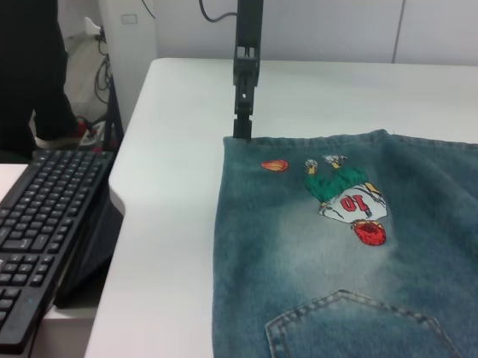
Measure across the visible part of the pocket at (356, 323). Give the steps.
True size: about 12.5 cm
Opposite edges: (266, 323), (439, 323)
Size in the image = 439 - 266 = 173 px
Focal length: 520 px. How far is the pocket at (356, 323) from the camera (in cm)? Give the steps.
Distance from the camera = focal length * true size / size in the image = 520 * 12.5 / 173 = 37.6 cm
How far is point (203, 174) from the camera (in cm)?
54.6
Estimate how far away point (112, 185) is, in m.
0.53
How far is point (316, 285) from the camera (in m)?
0.40
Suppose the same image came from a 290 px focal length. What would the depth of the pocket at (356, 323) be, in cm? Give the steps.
Distance from the camera = focal length * true size / size in the image = 290 * 12.5 / 173 = 21.0 cm
